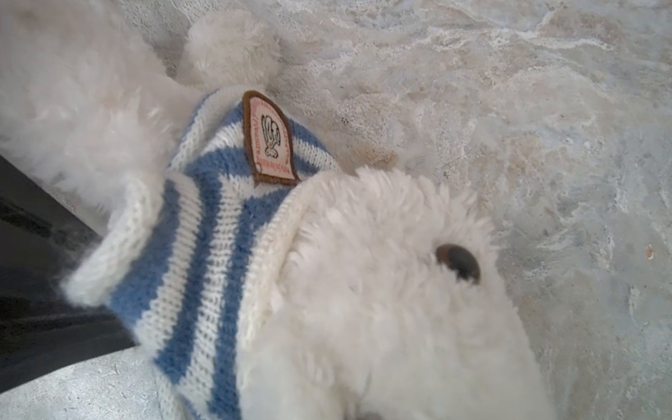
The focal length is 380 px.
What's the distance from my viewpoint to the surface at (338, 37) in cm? 32.6 cm
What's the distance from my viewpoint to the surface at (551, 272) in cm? 29.9 cm
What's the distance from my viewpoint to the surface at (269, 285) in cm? 10.0 cm
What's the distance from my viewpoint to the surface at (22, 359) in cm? 10.8 cm
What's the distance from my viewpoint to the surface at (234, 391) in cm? 9.3 cm
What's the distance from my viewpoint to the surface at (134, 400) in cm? 23.1 cm
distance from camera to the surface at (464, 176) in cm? 30.9 cm
